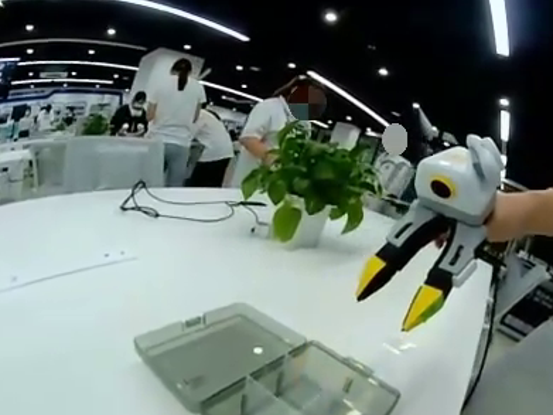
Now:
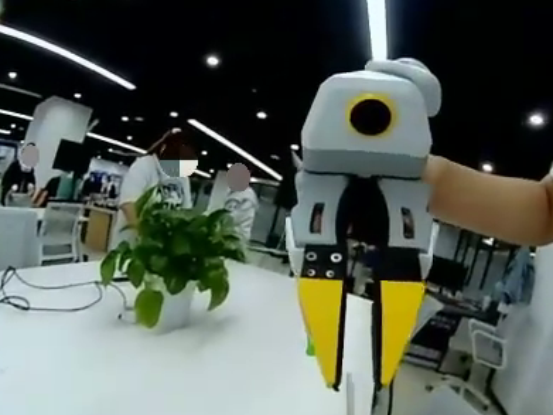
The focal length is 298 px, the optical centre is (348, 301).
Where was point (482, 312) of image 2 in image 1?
out of view
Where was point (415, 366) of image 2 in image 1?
[508, 337]
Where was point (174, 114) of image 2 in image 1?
[292, 65]
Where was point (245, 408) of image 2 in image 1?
[370, 315]
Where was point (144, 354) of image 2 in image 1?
[278, 261]
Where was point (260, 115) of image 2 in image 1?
[382, 72]
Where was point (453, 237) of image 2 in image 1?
out of view
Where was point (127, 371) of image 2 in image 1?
[263, 271]
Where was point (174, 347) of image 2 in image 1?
[306, 260]
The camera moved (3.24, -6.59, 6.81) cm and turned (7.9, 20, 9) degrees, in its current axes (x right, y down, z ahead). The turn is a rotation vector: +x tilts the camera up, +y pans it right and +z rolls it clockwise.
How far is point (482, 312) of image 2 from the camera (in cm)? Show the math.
In image 1: out of view, so can't triangulate
Depth ~ 274.2 cm
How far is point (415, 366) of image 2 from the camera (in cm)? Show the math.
In image 1: (508, 337)
Lens distortion: too large to triangulate
Depth ~ 288.3 cm
